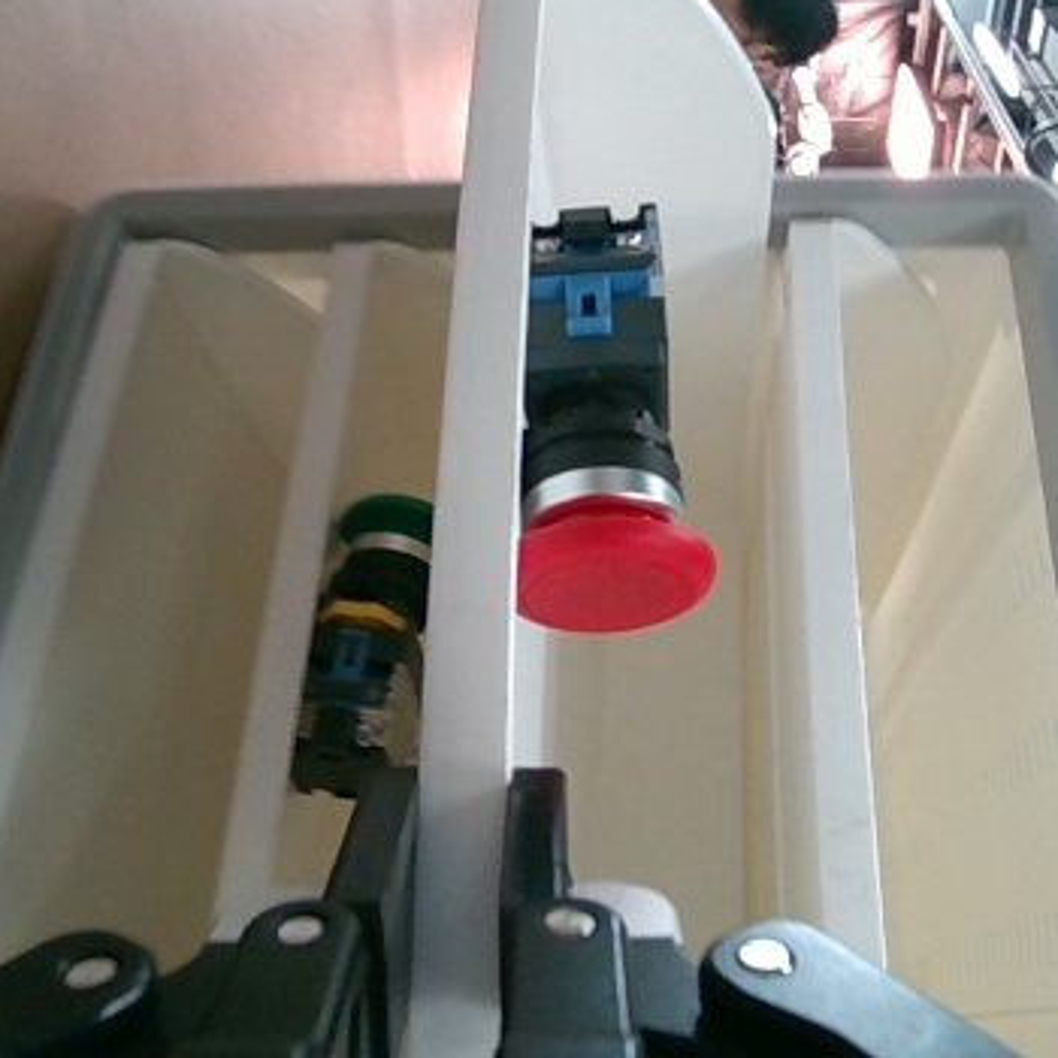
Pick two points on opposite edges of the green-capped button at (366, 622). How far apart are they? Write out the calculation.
Physical size ≈ 8.1 cm
Edges: (348, 795), (381, 494)
Size in pixels = √((381 - 348)² + (795 - 494)²) = 303 px
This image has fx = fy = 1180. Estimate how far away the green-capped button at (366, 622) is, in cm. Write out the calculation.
Depth = focal length · physical size / size in pixels = 1180 · 8.1 / 303 = 31.5 cm
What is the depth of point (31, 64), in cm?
32.6
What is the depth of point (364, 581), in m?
0.318
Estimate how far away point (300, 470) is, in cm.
31.7
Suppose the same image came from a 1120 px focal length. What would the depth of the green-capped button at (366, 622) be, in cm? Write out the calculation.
Depth = focal length · physical size / size in pixels = 1120 · 8.1 / 303 = 29.9 cm
